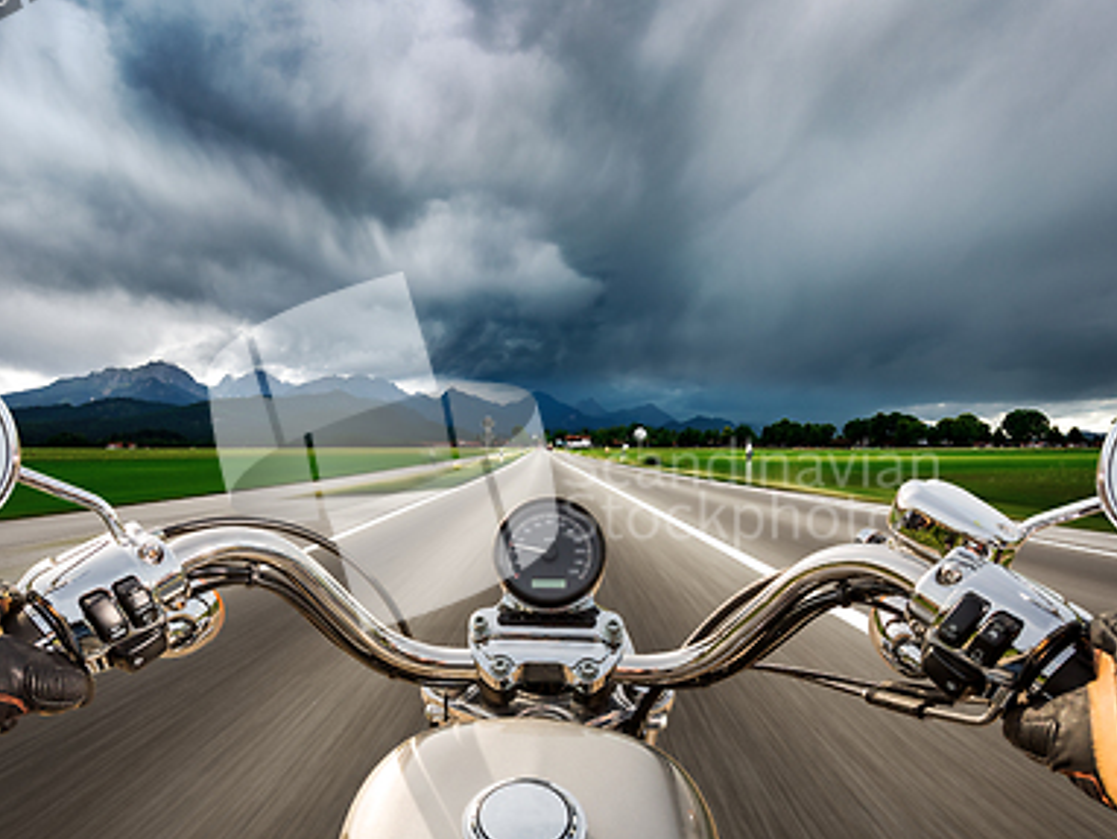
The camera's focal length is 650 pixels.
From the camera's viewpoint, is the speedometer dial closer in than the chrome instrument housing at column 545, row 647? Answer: nope
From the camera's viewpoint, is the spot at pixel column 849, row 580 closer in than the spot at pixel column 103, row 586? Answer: nope
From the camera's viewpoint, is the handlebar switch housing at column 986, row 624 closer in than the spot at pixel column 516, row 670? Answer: yep
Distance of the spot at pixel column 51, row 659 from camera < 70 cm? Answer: yep
